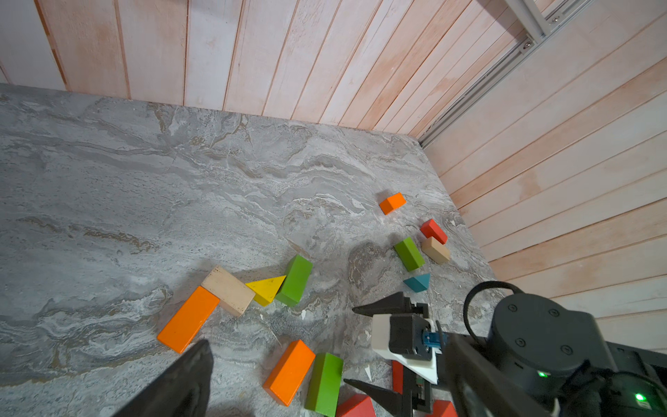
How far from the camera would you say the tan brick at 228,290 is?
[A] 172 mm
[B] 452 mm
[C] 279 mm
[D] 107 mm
C
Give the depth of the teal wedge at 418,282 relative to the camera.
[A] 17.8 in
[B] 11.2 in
A
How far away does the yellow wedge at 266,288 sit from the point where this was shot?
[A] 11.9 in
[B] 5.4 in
A
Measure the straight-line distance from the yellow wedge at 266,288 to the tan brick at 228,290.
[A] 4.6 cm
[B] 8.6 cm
A
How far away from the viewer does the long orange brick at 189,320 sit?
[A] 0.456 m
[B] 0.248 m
B
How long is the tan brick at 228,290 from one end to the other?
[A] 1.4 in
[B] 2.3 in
B
